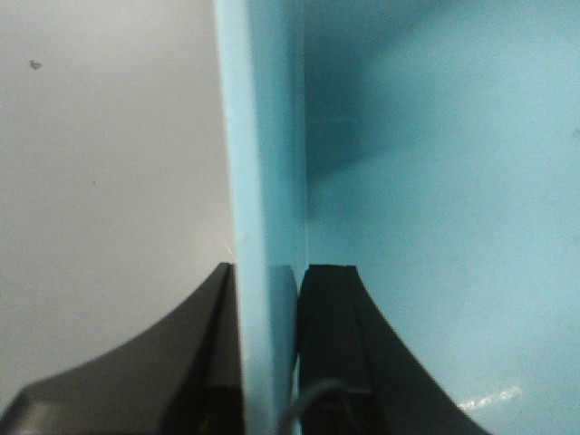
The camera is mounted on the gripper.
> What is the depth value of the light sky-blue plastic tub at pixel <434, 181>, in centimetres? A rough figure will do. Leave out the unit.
19
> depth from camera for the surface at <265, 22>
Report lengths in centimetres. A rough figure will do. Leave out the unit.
10
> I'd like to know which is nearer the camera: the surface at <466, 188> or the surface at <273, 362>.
surface at <273, 362>
